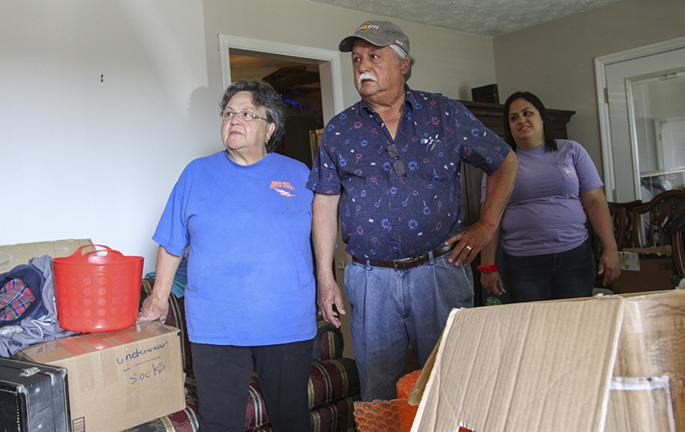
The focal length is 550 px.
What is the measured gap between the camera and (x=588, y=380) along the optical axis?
542 mm

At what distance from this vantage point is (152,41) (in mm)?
3047

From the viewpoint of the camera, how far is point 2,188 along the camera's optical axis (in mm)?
2504

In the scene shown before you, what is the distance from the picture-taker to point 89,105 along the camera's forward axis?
9.23 ft

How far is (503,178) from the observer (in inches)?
65.7

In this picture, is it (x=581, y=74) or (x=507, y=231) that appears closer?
(x=507, y=231)

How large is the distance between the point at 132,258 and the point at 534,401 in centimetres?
154

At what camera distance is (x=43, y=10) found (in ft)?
8.79

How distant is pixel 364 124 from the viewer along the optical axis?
1.67 meters

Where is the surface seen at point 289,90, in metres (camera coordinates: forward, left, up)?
(5.83, 0.56, 1.32)

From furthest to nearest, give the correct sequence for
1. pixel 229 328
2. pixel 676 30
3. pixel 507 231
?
pixel 676 30 → pixel 507 231 → pixel 229 328

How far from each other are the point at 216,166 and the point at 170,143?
5.03ft

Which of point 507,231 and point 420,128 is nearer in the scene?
point 420,128

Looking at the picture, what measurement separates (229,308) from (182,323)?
0.95m

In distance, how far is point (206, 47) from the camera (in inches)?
129

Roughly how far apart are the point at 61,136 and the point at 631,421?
2.77m

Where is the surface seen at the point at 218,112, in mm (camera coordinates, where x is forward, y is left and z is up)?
(3289, 738, 613)

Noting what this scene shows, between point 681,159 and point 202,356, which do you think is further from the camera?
point 681,159

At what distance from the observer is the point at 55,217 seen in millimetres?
2648

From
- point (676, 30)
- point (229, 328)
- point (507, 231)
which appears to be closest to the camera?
point (229, 328)

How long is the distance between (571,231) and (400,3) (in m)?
2.32

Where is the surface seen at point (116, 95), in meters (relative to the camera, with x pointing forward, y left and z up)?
(2.91, 1.19, 0.64)

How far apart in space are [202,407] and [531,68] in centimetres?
420
